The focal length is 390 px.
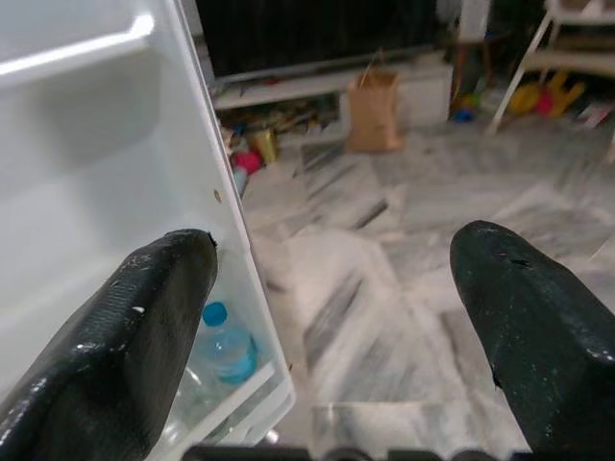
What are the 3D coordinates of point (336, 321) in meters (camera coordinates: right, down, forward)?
(0.071, 0.254, 1.092)

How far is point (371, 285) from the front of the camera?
1184 millimetres

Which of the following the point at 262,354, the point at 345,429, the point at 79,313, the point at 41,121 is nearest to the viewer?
the point at 79,313

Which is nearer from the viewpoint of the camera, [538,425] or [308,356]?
[538,425]

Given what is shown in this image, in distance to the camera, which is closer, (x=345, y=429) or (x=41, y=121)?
(x=41, y=121)

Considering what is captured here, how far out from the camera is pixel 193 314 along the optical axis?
0.08 metres

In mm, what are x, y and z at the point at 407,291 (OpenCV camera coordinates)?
(283, 180, 1146)

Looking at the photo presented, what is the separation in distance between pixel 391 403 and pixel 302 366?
0.23m

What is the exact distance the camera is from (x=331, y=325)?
1.08 metres

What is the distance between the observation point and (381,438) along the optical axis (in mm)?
837

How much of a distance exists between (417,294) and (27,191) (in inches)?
39.21

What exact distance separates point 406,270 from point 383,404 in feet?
1.46

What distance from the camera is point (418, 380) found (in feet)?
3.04

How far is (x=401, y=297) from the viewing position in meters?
1.13

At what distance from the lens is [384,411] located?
880 mm

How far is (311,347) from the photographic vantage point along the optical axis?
3.385 feet
